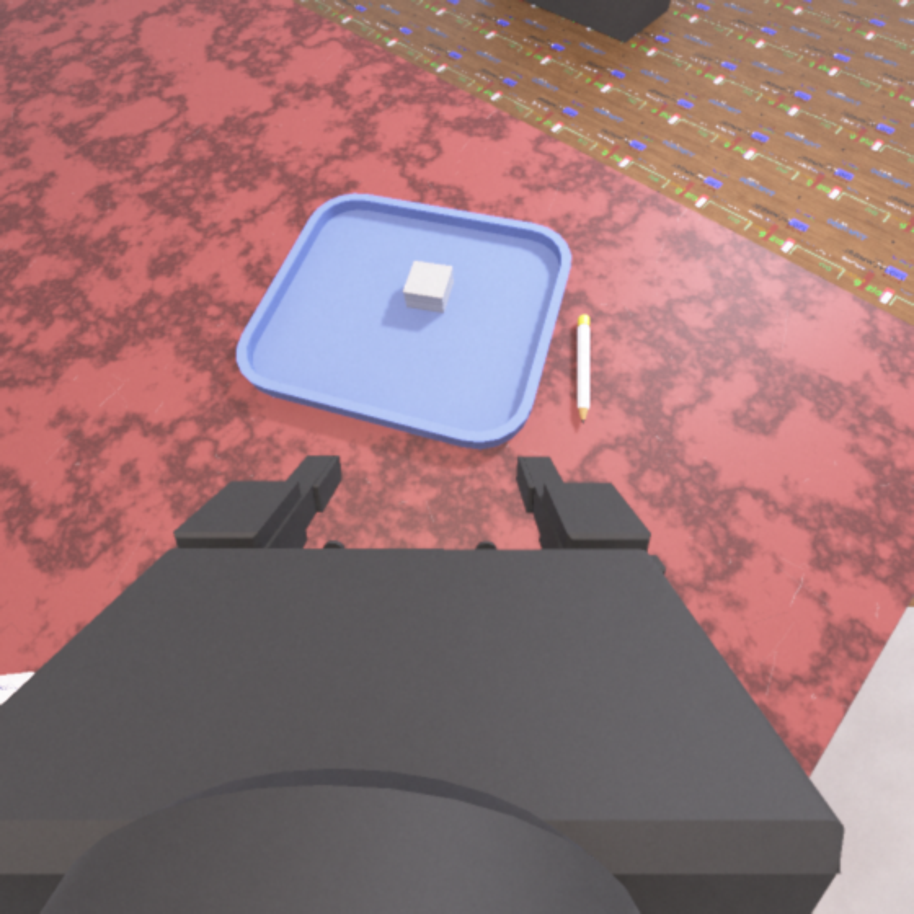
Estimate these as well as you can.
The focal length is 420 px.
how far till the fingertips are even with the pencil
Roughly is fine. 6 inches.
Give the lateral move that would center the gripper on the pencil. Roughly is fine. 4 inches right.
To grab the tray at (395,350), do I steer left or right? Left.
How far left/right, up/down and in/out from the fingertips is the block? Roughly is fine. 0 inches left, 2 inches up, 8 inches forward.
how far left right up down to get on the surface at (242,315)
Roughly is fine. 6 inches left, 2 inches up.
